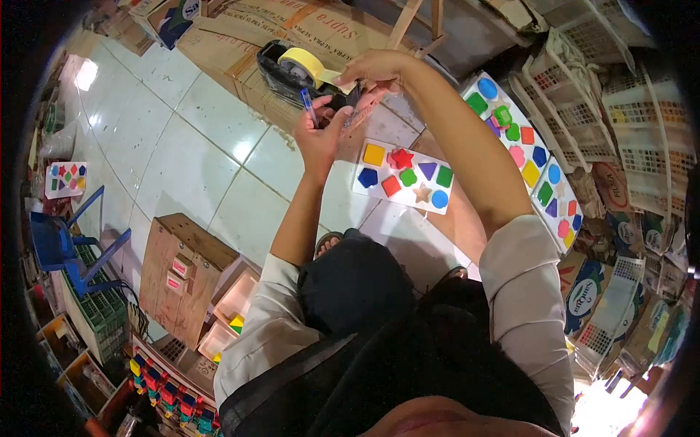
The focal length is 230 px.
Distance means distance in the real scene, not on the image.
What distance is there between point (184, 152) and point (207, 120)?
0.456ft

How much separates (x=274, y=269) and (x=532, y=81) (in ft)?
2.253

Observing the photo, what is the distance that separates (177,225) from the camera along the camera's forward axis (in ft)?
1.707

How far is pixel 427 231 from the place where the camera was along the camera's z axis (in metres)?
0.692

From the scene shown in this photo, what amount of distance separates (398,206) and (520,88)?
0.492m

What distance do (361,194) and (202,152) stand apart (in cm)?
54.4

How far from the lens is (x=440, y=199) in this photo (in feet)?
2.179

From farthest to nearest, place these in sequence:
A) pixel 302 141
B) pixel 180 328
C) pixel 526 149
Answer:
1. pixel 180 328
2. pixel 526 149
3. pixel 302 141

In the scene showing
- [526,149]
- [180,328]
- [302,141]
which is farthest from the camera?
[180,328]

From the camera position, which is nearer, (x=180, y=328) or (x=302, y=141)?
(x=302, y=141)

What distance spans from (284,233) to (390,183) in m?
0.375

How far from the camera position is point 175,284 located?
444 mm

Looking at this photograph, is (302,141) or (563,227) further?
(563,227)

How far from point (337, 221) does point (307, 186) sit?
33.0 centimetres

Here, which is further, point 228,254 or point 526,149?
point 228,254

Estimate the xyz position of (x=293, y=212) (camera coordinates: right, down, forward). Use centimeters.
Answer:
(-10.7, -1.4, 35.3)

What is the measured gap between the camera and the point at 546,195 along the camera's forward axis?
17.84 inches

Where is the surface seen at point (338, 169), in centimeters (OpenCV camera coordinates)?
(-6.2, -15.2, 64.0)

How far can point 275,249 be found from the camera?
356 millimetres

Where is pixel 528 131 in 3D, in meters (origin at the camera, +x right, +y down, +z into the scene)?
(0.440, -0.235, 0.427)

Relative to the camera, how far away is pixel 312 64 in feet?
0.932

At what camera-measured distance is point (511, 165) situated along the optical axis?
20.4 centimetres

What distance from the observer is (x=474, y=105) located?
1.359 ft
